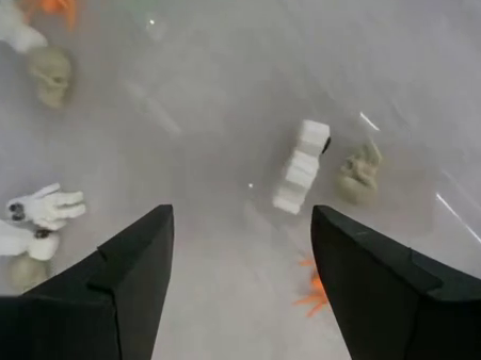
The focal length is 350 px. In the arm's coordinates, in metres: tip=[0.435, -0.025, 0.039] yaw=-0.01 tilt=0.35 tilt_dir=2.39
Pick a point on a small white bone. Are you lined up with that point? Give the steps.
Small white bone: at (302, 168)
Spot straight below the gripper: (264, 201)
Error right in the picture ≈ 0.015 m
Error up in the picture ≈ 0.014 m
Picture right, in the arm's axes = (cos(yaw), sin(yaw)) = (cos(-0.01), sin(-0.01)) = (1.000, -0.010)
Picture up, in the arm's axes = (-sin(yaw), cos(yaw)) = (0.010, 1.000)
Move = error right × picture right + error up × picture up = 0.015 × (1.000, -0.010) + 0.014 × (0.010, 1.000) = (0.015, 0.014) m
Target = tip + move = (0.435, -0.025) + (0.015, 0.014) = (0.450, -0.011) m
Length of the move = √(0.015² + 0.014²) = 0.021 m
Lined up (within 0.02 m)? 0.021 ≥ 0.02, so no
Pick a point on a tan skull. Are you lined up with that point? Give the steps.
Tan skull: at (361, 174)
Spot straight below the gripper: (264, 201)
Error right in the picture ≈ 0.036 m
Error up in the picture ≈ 0.013 m
Picture right, in the arm's axes = (cos(yaw), sin(yaw)) = (cos(-0.01), sin(-0.01)) = (1.000, -0.010)
Picture up, in the arm's axes = (-sin(yaw), cos(yaw)) = (0.010, 1.000)
Move = error right × picture right + error up × picture up = 0.036 × (1.000, -0.010) + 0.013 × (0.010, 1.000) = (0.036, 0.013) m
Target = tip + move = (0.435, -0.025) + (0.036, 0.013) = (0.471, -0.012) m
Length of the move = √(0.036² + 0.013²) = 0.038 m
Lined up (within 0.02 m)? 0.038 ≥ 0.02, so no
